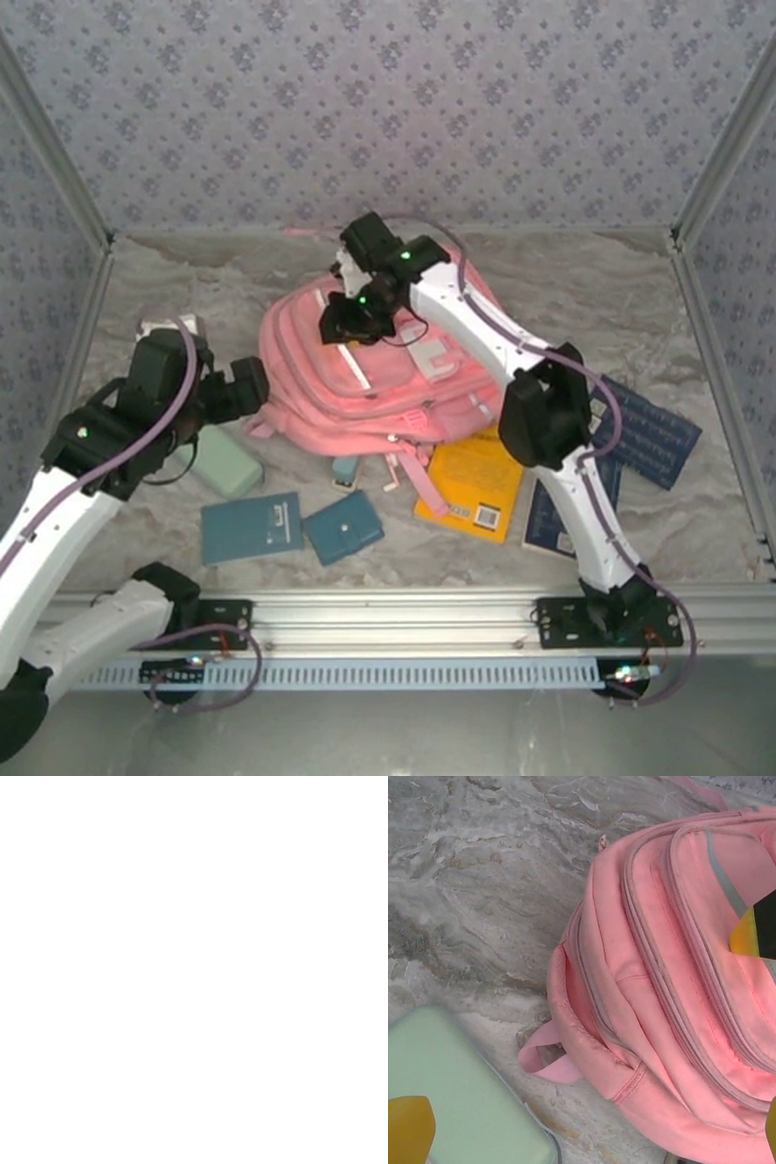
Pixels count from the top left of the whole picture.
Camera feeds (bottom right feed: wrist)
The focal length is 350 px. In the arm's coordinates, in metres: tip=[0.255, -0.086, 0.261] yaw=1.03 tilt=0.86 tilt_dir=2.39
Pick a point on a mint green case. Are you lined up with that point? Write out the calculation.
Mint green case: at (455, 1119)
Where the gripper would land if lowered straight down: (539, 1123)
Error right in the picture ≈ -0.064 m
Error up in the picture ≈ 0.002 m
Picture right, in the arm's axes = (cos(yaw), sin(yaw)) = (cos(1.03), sin(1.03)) = (0.515, 0.857)
Picture up, in the arm's axes = (-sin(yaw), cos(yaw)) = (-0.857, 0.515)
Move = error right × picture right + error up × picture up = -0.064 × (0.515, 0.857) + 0.002 × (-0.857, 0.515) = (-0.035, -0.054) m
Target = tip + move = (0.255, -0.086) + (-0.035, -0.054) = (0.220, -0.140) m
Distance to move = √((-0.035)² + (-0.054)²) = 0.064 m
Lined up (within 0.02 m)? 0.064 ≥ 0.02, so no
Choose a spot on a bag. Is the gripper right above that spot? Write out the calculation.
Bag: at (660, 1030)
Where the gripper would land if lowered straight down: (539, 1123)
Error right in the picture ≈ 0.077 m
Error up in the picture ≈ 0.062 m
Picture right, in the arm's axes = (cos(yaw), sin(yaw)) = (cos(1.03), sin(1.03)) = (0.515, 0.857)
Picture up, in the arm's axes = (-sin(yaw), cos(yaw)) = (-0.857, 0.515)
Move = error right × picture right + error up × picture up = 0.077 × (0.515, 0.857) + 0.062 × (-0.857, 0.515) = (-0.013, 0.098) m
Target = tip + move = (0.255, -0.086) + (-0.013, 0.098) = (0.242, 0.012) m
Distance to move = √((-0.013)² + 0.098²) = 0.099 m
Lined up (within 0.02 m)? 0.099 ≥ 0.02, so no
